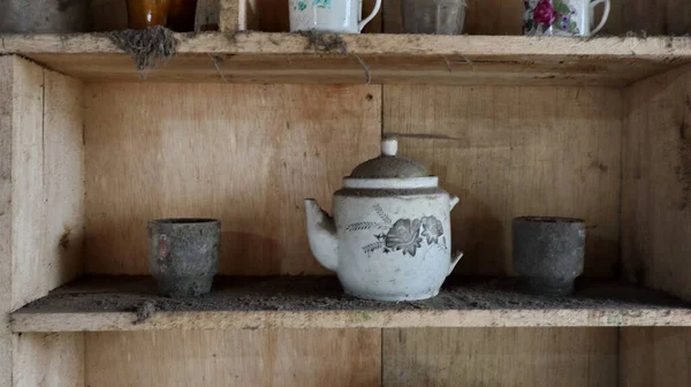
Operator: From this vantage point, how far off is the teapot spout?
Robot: 101.7 centimeters
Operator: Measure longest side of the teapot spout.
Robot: 8.1 centimeters
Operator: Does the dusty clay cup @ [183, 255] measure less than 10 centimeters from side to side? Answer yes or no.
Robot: yes
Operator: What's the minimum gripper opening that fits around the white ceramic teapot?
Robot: 16.9 centimeters
